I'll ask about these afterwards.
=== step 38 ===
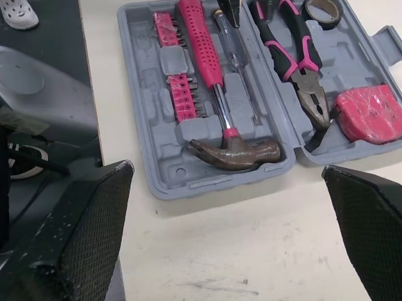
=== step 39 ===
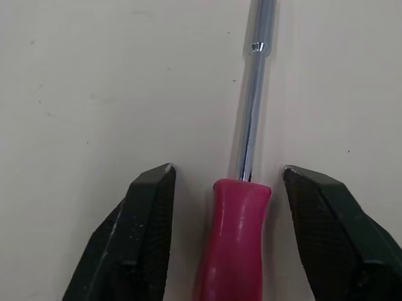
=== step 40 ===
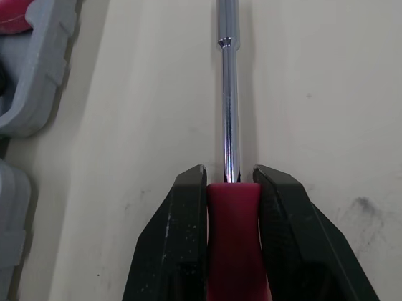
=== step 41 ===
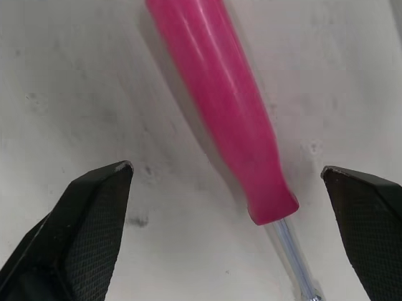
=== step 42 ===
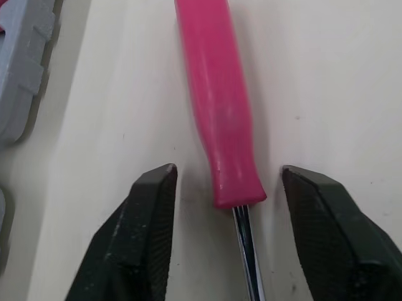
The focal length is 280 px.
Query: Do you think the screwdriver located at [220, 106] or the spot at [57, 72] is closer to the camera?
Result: the screwdriver located at [220, 106]
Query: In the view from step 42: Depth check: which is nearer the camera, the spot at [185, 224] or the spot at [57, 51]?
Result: the spot at [185, 224]
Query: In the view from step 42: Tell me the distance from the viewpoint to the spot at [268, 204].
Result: 4.1 in
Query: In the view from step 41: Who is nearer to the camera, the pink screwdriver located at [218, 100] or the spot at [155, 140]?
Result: the pink screwdriver located at [218, 100]
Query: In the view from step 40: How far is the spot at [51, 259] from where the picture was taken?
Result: 4.4 in
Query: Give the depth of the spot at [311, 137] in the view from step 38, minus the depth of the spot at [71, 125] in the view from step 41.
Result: 5.6 in
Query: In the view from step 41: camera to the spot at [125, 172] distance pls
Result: 3.8 in
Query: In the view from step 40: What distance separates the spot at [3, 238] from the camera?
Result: 3.9 in
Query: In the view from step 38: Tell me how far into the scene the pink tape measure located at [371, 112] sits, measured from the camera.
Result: 9.5 in
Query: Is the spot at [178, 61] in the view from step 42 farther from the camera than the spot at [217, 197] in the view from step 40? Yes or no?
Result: yes
